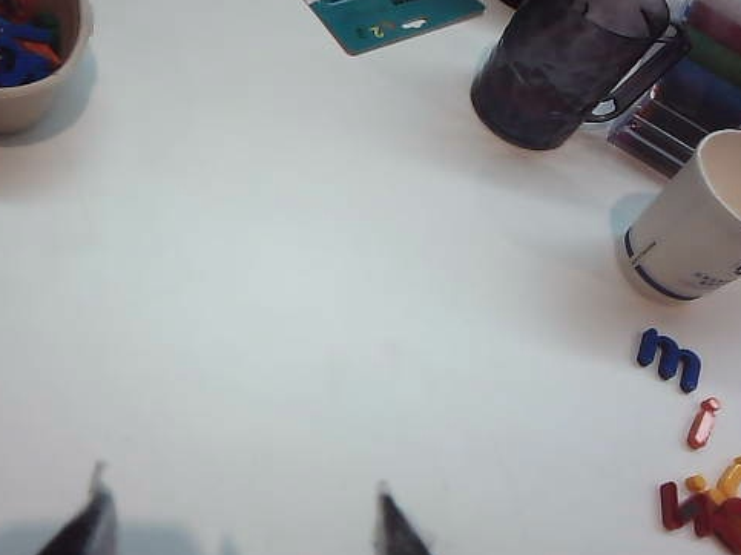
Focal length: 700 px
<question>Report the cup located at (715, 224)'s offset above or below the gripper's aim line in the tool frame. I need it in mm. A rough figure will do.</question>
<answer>The gripper should go 97 mm down.</answer>
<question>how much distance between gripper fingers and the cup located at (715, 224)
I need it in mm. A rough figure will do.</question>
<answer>Around 331 mm to the cup located at (715, 224).</answer>
